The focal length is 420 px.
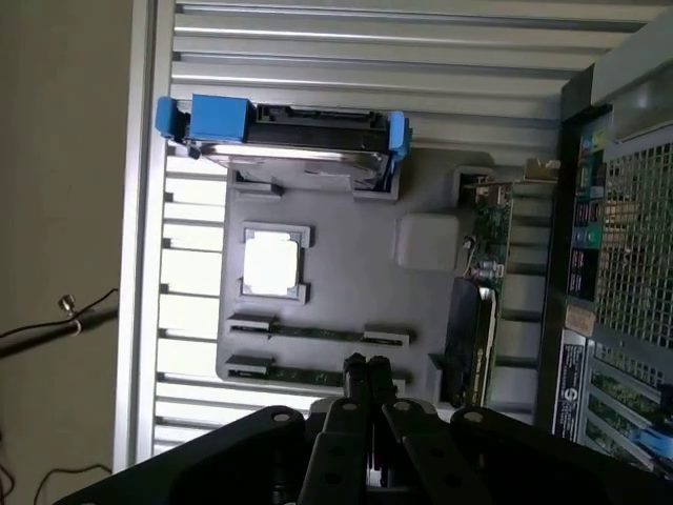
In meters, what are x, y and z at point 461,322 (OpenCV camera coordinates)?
(0.088, 0.046, 0.290)

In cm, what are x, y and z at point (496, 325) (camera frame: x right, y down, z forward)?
(10.3, 4.4, 26.4)

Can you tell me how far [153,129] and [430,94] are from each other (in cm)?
23.8

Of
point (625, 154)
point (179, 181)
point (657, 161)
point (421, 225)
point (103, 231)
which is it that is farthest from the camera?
point (103, 231)

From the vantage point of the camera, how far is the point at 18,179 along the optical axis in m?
1.277

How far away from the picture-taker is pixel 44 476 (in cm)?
129.4

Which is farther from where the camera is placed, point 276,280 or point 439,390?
point 276,280

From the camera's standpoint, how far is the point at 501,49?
33.4 centimetres

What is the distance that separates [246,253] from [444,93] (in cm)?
20.8

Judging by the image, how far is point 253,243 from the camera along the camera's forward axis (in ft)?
1.093

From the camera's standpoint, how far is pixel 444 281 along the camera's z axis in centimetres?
33.6

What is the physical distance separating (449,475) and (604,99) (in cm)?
28.5

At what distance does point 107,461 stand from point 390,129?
147.1 centimetres

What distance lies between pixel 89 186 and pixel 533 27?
4.259 ft

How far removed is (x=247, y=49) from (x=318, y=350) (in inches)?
10.26

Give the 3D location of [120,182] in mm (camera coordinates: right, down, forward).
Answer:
(-652, -226, 1246)

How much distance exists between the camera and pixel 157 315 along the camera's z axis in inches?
14.26

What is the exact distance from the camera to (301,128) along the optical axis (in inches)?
7.60

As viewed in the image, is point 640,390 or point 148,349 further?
point 148,349

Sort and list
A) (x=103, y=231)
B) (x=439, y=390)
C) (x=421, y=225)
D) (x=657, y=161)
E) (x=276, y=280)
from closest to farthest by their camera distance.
(x=421, y=225) < (x=657, y=161) < (x=439, y=390) < (x=276, y=280) < (x=103, y=231)

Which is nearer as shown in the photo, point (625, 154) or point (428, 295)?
point (625, 154)

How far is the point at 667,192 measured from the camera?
222 millimetres

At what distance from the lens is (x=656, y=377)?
0.226 m
